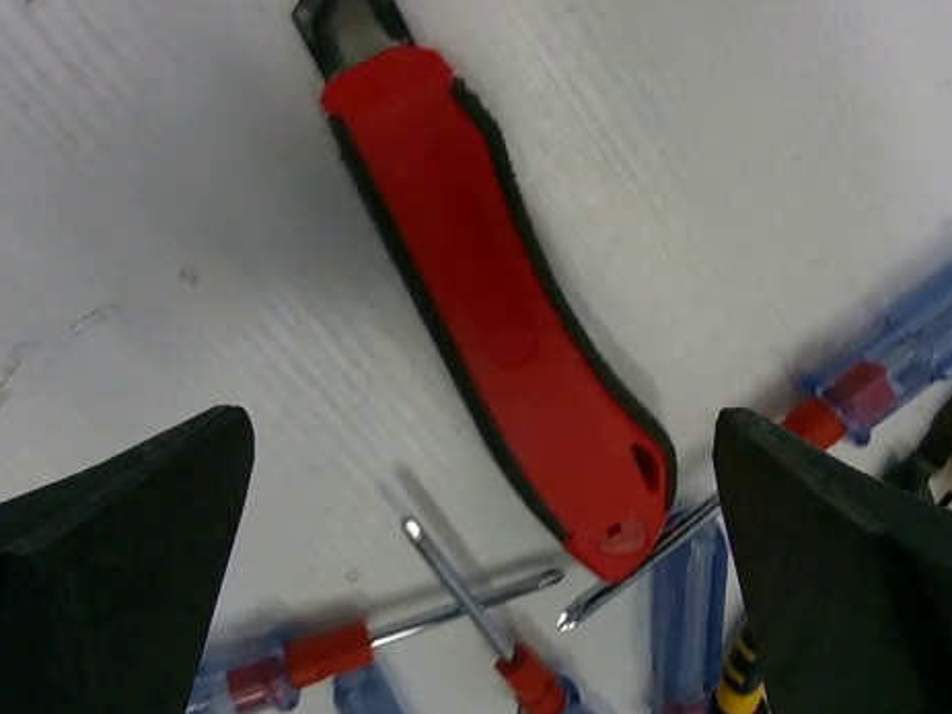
### Suppose you tipped the photo onto its side so its top edge faced right. Which of the red-black utility knife near column 584, row 453 or the blue-handled screwdriver near column 691, row 577 would sit nearer the right edge?
The red-black utility knife.

### Which border of the image, left or right, is farther from the blue-handled screwdriver near column 691, row 577?
Left.

### In pixel coordinates with the origin at the top-left and y increasing downward, which has the smaller y value: the blue-handled screwdriver near column 691, row 577 or the red-black utility knife near column 584, row 453?
The red-black utility knife.

### Is the blue-handled screwdriver near column 691, row 577 neither right of the centre nor in the exact middle of the photo?
No.

